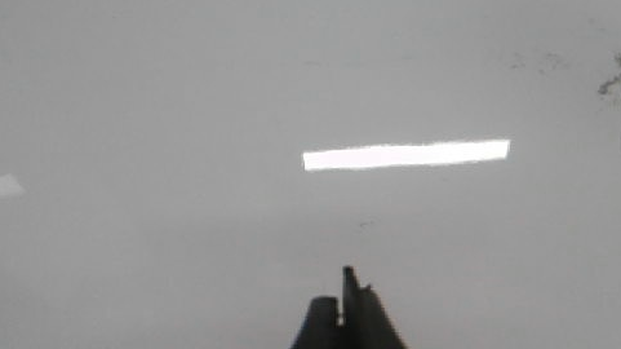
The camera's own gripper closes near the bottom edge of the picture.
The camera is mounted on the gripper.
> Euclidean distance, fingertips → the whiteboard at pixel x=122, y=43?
around 32.3 cm
